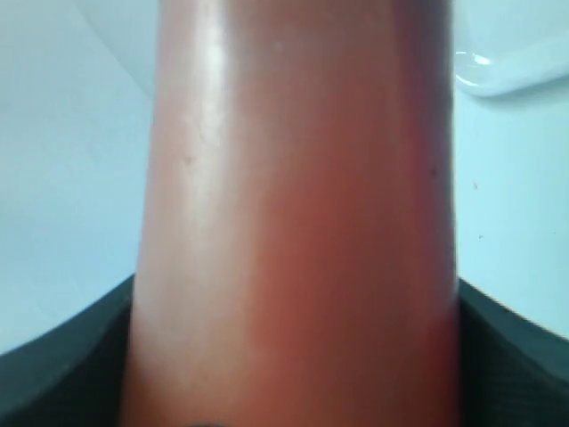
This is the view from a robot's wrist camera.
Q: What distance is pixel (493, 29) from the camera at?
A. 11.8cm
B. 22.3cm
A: B. 22.3cm
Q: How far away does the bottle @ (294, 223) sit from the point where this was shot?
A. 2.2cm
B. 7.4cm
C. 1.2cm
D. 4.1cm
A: B. 7.4cm
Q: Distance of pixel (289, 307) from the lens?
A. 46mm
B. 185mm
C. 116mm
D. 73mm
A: D. 73mm
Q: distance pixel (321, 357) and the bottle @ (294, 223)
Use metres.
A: 0.022m
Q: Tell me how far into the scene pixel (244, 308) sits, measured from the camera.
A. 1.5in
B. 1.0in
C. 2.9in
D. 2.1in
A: C. 2.9in
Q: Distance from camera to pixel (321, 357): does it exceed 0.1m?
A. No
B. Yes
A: A. No
